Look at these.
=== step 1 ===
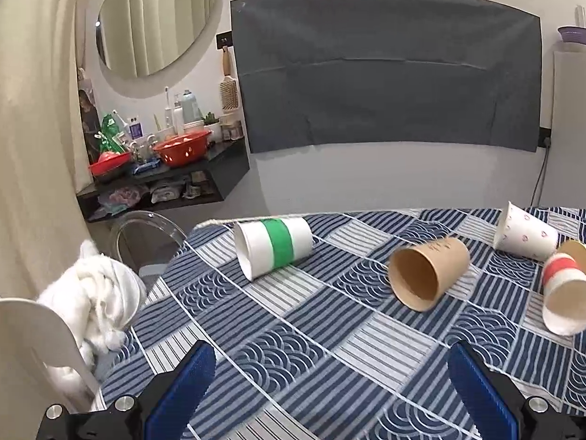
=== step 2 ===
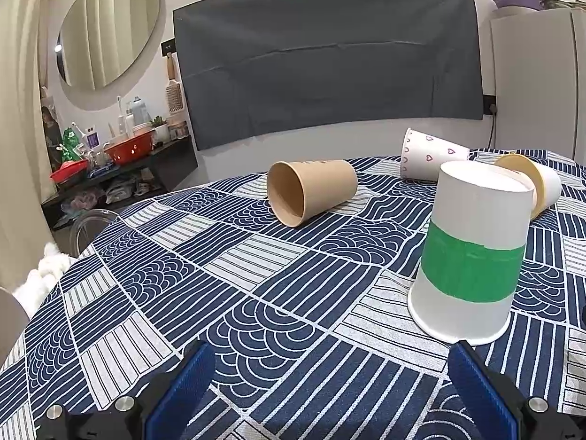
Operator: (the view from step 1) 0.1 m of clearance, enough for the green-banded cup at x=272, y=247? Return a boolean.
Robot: True
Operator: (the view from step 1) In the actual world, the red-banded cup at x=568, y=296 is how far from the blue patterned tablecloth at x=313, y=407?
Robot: About 0.29 m, straight-line.
